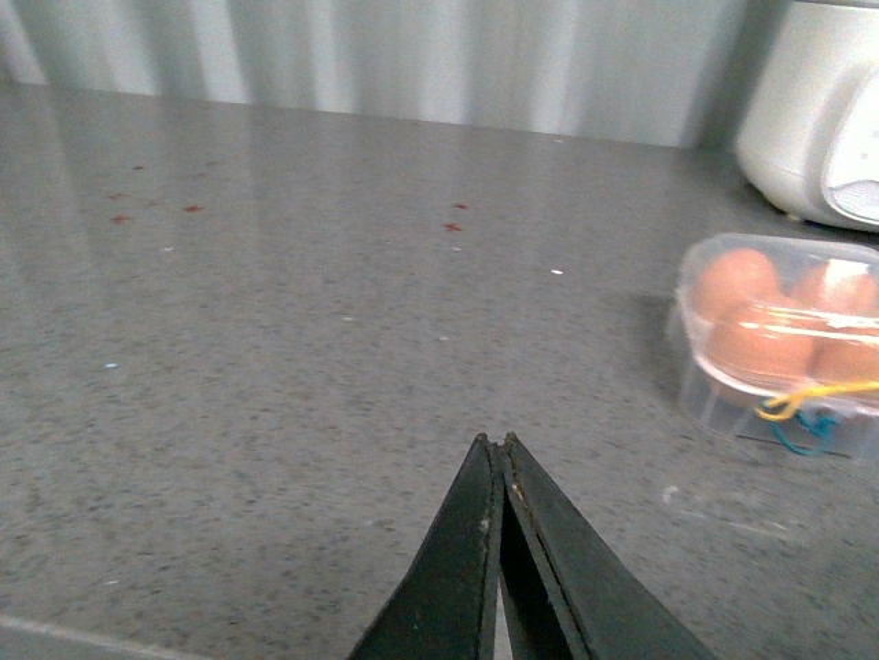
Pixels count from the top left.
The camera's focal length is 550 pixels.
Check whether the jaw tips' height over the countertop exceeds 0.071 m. yep
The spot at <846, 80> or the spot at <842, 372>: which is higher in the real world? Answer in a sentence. Of the spot at <846, 80> and the spot at <842, 372>, the spot at <846, 80> is higher.
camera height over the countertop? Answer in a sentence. The camera is 0.177 m above the countertop.
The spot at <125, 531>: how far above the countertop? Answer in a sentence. The spot at <125, 531> is 0.000 m above the countertop.
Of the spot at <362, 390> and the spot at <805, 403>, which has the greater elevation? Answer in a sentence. Of the spot at <362, 390> and the spot at <805, 403>, the spot at <805, 403> is higher.
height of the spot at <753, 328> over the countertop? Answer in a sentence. The spot at <753, 328> is 0.053 m above the countertop.
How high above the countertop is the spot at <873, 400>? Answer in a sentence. Measured up from the countertop, the spot at <873, 400> is at 0.035 m.
